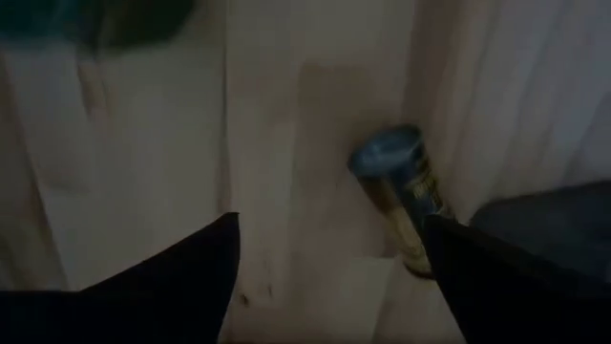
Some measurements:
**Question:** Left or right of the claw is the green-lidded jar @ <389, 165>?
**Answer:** From what I can see, right.

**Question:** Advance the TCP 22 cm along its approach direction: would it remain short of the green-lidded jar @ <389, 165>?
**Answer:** no

